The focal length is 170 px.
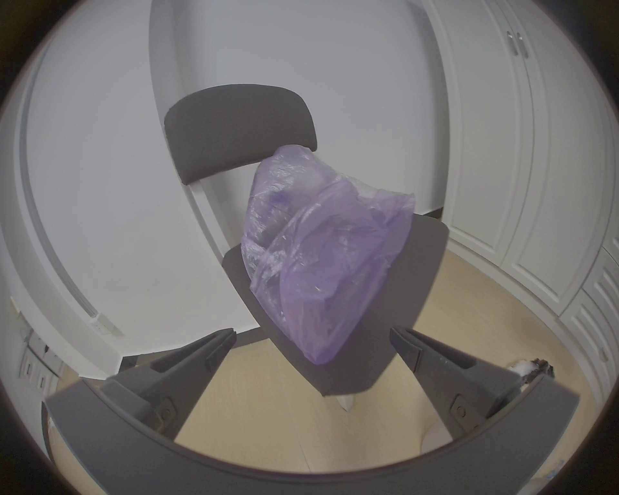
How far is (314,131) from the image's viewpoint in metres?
0.435

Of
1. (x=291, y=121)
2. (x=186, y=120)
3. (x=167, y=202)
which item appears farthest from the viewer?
(x=291, y=121)

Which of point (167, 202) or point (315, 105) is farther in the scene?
point (315, 105)

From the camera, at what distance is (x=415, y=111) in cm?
64.4

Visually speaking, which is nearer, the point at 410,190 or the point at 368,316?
the point at 368,316

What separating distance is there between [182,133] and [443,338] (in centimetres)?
95.7

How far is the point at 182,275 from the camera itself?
39.4 cm

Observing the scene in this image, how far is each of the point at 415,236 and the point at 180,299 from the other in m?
0.639

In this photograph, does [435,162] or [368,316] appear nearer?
[368,316]

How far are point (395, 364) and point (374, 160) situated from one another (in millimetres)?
861

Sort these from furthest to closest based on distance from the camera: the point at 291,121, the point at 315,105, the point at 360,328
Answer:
the point at 315,105, the point at 291,121, the point at 360,328

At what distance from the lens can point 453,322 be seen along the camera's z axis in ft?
1.606

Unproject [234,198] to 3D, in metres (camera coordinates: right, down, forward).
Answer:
(-0.289, -0.196, 0.601)

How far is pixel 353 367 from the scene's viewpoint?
137 mm

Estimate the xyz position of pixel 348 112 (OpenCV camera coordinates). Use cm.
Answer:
(16.6, -57.4, 57.4)

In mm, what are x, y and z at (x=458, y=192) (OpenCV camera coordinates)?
(743, -278, 628)

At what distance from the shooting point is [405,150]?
742 millimetres

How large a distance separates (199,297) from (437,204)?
1.483 metres

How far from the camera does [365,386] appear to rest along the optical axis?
123mm

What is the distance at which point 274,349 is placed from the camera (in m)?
0.581

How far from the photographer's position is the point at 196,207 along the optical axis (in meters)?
0.336

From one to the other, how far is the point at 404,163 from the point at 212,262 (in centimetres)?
100.0

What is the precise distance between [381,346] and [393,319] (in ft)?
0.115
